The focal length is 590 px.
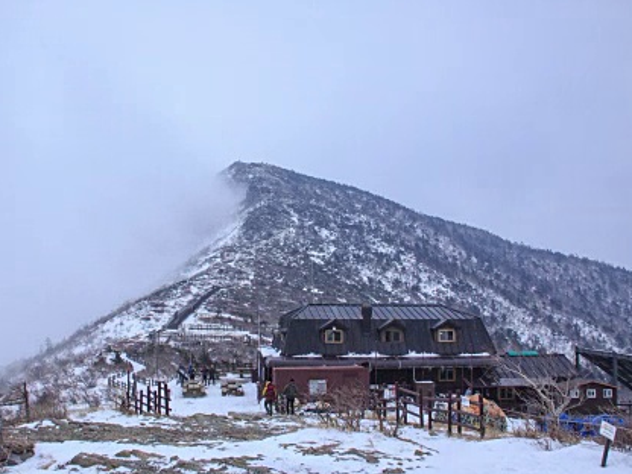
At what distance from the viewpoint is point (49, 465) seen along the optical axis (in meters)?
10.4

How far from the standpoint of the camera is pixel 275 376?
105ft

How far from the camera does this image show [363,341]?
37907 mm

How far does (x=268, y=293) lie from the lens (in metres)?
74.5

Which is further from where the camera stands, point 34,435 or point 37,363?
point 37,363

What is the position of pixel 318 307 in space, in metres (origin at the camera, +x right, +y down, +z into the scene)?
(0.10, 4.88, 40.03)

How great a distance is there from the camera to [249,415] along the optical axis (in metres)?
22.8

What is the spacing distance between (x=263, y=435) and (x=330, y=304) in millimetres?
25686

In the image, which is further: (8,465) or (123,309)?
(123,309)

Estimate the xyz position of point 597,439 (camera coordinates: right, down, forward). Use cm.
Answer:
(565, 412, 1243)

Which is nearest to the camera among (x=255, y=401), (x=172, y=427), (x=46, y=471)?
(x=46, y=471)

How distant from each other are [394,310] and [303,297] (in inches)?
1477

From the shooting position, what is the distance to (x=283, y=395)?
2431cm

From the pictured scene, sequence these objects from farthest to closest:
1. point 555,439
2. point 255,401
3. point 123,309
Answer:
point 123,309 > point 255,401 > point 555,439

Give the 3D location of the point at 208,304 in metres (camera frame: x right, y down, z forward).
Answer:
(-12.30, 7.86, 66.20)

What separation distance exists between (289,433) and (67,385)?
2337 cm

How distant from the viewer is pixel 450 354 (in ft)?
127

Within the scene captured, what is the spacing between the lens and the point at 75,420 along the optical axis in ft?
62.7

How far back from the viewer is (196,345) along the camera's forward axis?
49.6 m

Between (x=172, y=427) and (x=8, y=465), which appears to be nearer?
(x=8, y=465)

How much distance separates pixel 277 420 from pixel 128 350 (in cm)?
2942

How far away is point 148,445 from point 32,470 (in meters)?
3.20

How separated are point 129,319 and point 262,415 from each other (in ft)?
139
